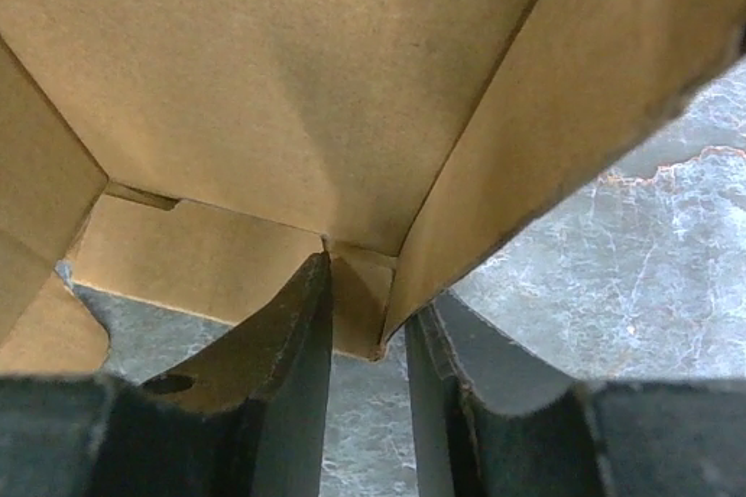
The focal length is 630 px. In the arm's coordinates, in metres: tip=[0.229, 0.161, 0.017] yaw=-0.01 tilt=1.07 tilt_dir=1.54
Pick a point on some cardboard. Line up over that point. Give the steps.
Cardboard: pixel (336, 46)
Spot straight below the gripper: (364, 270)
Gap right in the picture ≈ -0.006 m
Gap up in the picture ≈ 0.027 m
Picture right, in the arm's axes = (cos(yaw), sin(yaw)) = (cos(-0.01), sin(-0.01)) = (1.000, -0.010)
Picture up, in the arm's axes = (-sin(yaw), cos(yaw)) = (0.010, 1.000)
Move = gap right × picture right + gap up × picture up = -0.006 × (1.000, -0.010) + 0.027 × (0.010, 1.000) = (-0.006, 0.027) m
Target = tip + move = (0.229, 0.161) + (-0.006, 0.027) = (0.223, 0.188) m
Distance to move = √((-0.006)² + 0.027²) = 0.028 m
Lined up to begin with (within 0.02 m)? 0.028 ≥ 0.02, so no
